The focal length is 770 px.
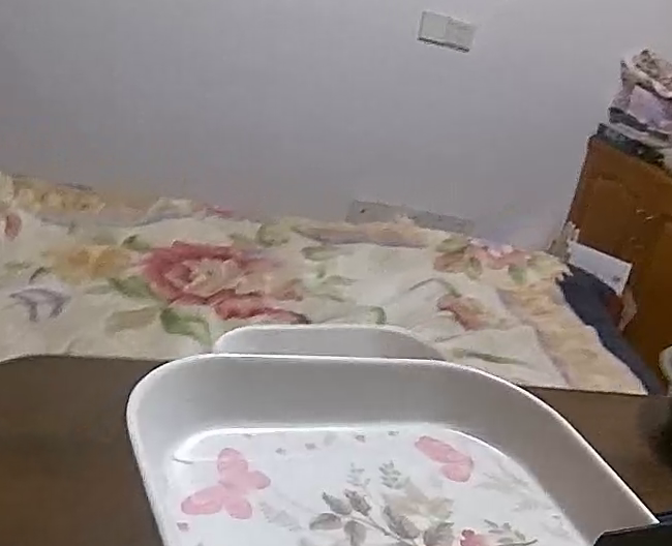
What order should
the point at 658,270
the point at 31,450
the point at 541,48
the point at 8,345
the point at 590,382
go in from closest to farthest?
the point at 31,450
the point at 8,345
the point at 590,382
the point at 658,270
the point at 541,48

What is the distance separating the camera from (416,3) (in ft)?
6.885

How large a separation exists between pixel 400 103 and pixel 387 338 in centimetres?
184.0

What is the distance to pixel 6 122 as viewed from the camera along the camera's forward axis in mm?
1914

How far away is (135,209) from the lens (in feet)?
4.494

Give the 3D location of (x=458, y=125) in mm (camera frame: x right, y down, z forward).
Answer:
(370, -445, 2278)

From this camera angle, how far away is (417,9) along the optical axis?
210.8cm

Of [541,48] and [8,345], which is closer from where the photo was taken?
[8,345]

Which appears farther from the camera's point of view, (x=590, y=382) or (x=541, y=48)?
(x=541, y=48)

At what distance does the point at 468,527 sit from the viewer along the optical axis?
195 millimetres

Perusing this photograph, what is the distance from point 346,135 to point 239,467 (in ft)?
6.753

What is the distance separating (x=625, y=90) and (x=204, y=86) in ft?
4.270

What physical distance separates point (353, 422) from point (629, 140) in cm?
226.5

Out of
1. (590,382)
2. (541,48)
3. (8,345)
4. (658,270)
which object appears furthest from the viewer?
(541,48)

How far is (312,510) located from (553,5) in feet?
7.539

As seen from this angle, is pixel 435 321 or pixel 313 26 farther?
pixel 313 26

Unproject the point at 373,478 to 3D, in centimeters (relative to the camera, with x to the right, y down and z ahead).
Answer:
(1.1, 5.4, 20.2)

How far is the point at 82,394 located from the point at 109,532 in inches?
3.88

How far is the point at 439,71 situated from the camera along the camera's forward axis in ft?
7.215

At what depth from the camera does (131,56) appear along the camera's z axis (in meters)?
1.946

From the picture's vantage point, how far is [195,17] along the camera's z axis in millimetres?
1953

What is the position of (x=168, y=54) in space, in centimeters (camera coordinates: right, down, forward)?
(-42.5, -59.0, 197.0)

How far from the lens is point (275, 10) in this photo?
2.004 metres
